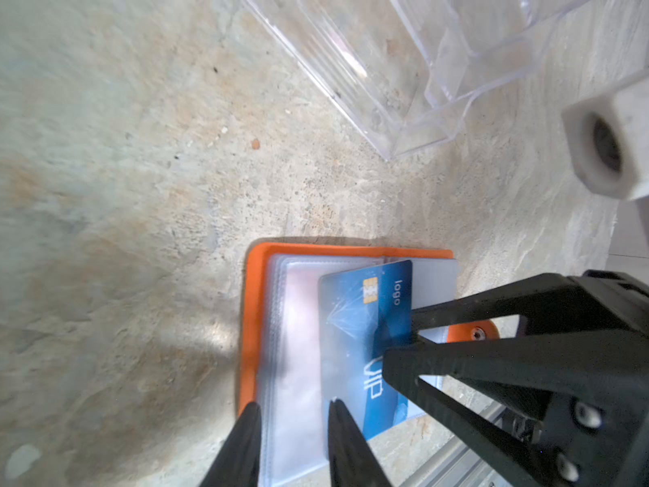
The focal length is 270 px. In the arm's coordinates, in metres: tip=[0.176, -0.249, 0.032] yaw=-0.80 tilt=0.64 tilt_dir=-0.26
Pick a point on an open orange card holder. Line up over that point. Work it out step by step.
Open orange card holder: at (251, 315)
Going straight down, the gripper lands at: (270, 392)
Gap right in the image ≈ -0.003 m
Gap up in the image ≈ 0.026 m
Image right, in the arm's axes = (cos(yaw), sin(yaw)) = (cos(-0.80), sin(-0.80)) = (0.697, -0.717)
Image up, in the arm's axes = (-sin(yaw), cos(yaw)) = (0.717, 0.697)
Move = gap right × image right + gap up × image up = -0.003 × (0.697, -0.717) + 0.026 × (0.717, 0.697) = (0.017, 0.020) m
Target = tip + move = (0.176, -0.249) + (0.017, 0.020) = (0.193, -0.229) m
Length of the move = √(0.017² + 0.020²) = 0.026 m
Lined up to begin with (within 0.02 m)? 0.026 ≥ 0.02, so no
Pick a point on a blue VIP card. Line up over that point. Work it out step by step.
Blue VIP card: at (357, 337)
Going straight down, the gripper lands at: (270, 392)
Gap right in the image ≈ 0.038 m
Gap up in the image ≈ 0.015 m
Image right, in the arm's axes = (cos(yaw), sin(yaw)) = (cos(-0.80), sin(-0.80)) = (0.697, -0.717)
Image up, in the arm's axes = (-sin(yaw), cos(yaw)) = (0.717, 0.697)
Move = gap right × image right + gap up × image up = 0.038 × (0.697, -0.717) + 0.015 × (0.717, 0.697) = (0.037, -0.017) m
Target = tip + move = (0.176, -0.249) + (0.037, -0.017) = (0.213, -0.266) m
Length of the move = √(0.037² + (-0.017)²) = 0.041 m
Lined up to begin with (within 0.02 m)? 0.041 ≥ 0.02, so no
